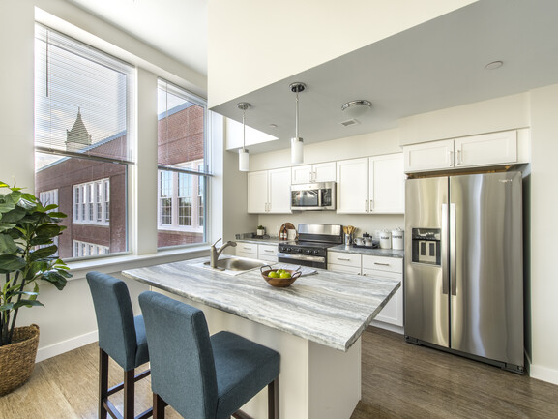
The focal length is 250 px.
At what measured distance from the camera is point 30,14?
2.30m

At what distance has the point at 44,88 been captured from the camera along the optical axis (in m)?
2.52

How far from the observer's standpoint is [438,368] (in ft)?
7.56

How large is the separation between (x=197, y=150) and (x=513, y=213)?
3.99 m

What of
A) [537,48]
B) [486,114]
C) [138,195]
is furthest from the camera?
[138,195]

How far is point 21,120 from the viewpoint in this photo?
7.50 feet

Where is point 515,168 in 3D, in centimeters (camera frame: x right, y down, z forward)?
(242, -42, 256)

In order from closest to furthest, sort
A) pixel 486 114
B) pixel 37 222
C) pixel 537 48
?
pixel 537 48, pixel 37 222, pixel 486 114

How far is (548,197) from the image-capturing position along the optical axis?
215 centimetres

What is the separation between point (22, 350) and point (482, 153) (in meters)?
4.41

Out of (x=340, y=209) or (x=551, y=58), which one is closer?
(x=551, y=58)

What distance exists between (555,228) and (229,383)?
282 cm

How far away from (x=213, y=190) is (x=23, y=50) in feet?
8.63

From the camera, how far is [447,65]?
1.83m

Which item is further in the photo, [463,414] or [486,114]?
[486,114]

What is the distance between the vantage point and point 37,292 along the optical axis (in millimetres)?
1982

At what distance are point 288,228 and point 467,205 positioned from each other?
2636 mm

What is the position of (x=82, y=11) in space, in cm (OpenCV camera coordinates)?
(-207, -209, 260)

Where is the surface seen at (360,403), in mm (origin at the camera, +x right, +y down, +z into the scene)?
(607, 1448, 1868)

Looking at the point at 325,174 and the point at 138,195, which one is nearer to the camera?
the point at 138,195

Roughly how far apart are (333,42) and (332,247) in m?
2.41

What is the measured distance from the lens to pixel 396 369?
2.29 meters

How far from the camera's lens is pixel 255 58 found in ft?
7.03
